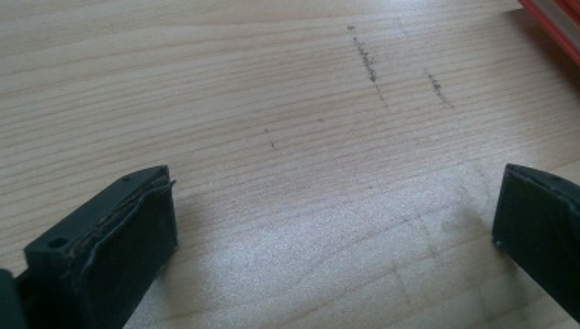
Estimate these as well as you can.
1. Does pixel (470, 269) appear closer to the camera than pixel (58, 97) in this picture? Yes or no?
yes
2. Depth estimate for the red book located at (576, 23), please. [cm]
around 10.7 cm
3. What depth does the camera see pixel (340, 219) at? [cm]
around 9.9 cm
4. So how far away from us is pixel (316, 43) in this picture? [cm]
around 12.9 cm
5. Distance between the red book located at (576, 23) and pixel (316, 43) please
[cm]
around 8.9 cm
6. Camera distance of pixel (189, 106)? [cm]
around 11.8 cm
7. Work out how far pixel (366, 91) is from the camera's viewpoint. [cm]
around 11.9 cm
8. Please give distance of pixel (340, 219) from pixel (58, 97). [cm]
around 11.2 cm
